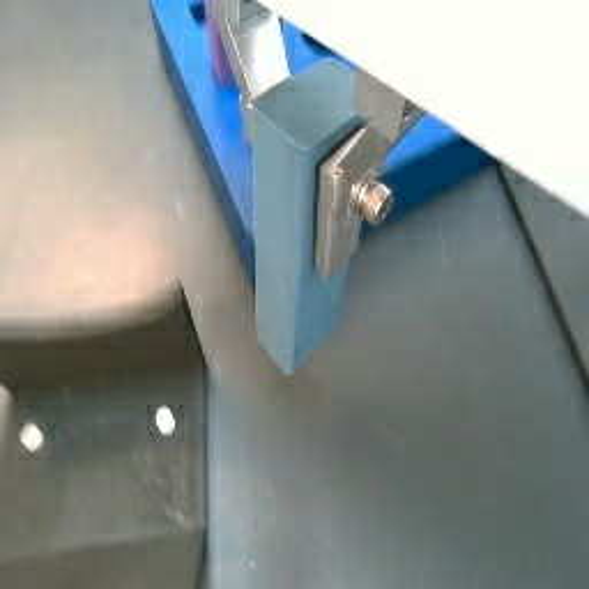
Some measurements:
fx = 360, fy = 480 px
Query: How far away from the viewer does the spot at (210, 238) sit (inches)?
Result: 10.9in
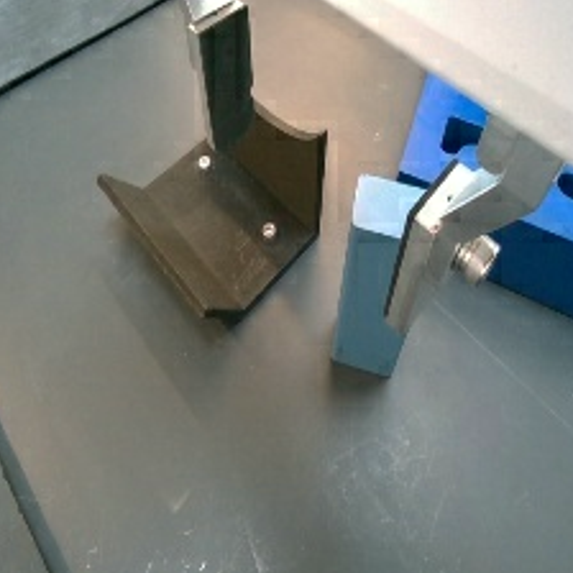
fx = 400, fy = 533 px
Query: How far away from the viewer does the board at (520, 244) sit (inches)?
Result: 10.1in
